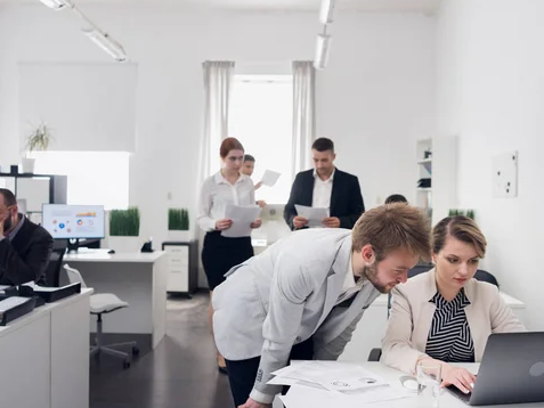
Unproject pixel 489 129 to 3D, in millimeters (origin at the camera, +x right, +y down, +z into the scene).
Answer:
(2000, -685, 5346)

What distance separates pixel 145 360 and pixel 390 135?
4.83 metres

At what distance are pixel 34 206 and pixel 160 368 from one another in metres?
3.37

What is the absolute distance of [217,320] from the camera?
207cm

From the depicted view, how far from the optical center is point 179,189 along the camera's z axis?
26.9ft

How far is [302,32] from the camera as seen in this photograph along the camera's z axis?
815 centimetres

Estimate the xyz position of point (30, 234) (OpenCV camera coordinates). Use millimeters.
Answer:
(-1386, 174, 3347)

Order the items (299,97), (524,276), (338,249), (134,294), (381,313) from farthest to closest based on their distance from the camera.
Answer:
(299,97) > (134,294) > (524,276) > (381,313) > (338,249)

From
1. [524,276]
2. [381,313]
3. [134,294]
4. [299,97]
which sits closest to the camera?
[381,313]

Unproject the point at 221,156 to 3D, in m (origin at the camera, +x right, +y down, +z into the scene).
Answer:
(-0.37, -0.35, 4.33)

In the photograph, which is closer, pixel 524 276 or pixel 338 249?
pixel 338 249

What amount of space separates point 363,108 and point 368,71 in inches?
20.7

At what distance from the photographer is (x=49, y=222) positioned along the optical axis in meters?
5.41

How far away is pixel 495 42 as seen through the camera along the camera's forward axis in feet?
17.2

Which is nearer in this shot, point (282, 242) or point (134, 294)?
point (282, 242)

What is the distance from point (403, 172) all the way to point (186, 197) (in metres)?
3.03

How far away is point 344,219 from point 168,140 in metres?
4.57

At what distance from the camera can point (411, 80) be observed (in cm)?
803

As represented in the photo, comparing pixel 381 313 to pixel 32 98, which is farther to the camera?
pixel 32 98

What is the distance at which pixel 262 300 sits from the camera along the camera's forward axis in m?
1.98

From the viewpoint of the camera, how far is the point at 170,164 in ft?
27.0

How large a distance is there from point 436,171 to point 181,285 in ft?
11.5

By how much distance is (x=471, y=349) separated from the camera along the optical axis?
2.14 meters
